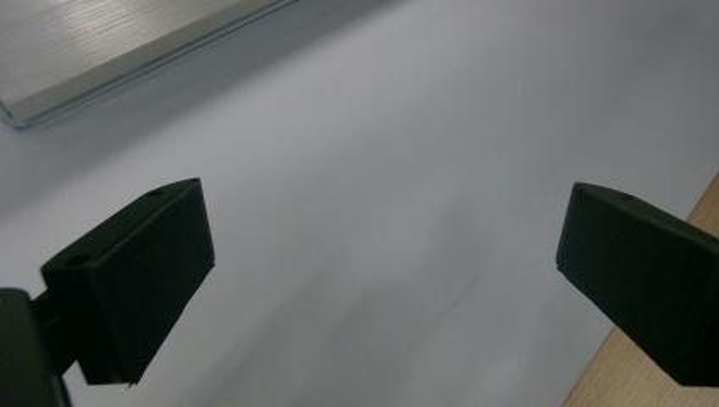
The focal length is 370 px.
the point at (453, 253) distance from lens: 14.5 cm.
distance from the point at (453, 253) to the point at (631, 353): 7.1 cm.
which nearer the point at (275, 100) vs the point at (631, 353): The point at (631, 353).
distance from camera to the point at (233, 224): 15.0 cm.
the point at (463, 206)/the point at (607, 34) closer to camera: The point at (463, 206).
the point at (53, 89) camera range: 17.0 cm.
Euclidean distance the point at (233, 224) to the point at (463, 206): 9.7 cm.
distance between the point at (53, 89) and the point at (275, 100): 10.1 cm.
